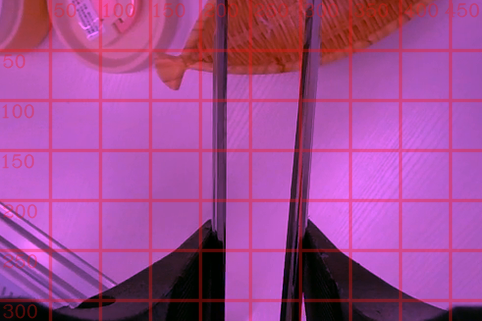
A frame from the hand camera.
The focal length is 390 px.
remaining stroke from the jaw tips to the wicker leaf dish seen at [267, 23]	8 inches.
